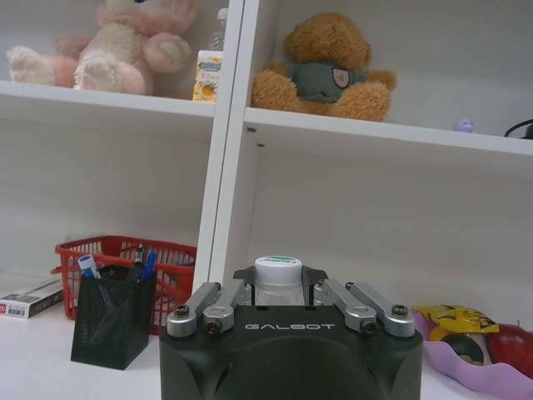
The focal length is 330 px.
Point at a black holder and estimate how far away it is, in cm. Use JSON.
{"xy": [112, 328], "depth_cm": 39.8}
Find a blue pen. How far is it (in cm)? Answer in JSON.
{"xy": [151, 260], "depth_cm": 44.3}
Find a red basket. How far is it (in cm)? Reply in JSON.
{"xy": [171, 296], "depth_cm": 48.4}
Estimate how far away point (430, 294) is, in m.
0.623
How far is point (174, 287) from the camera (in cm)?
48.5
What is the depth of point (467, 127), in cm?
46.5
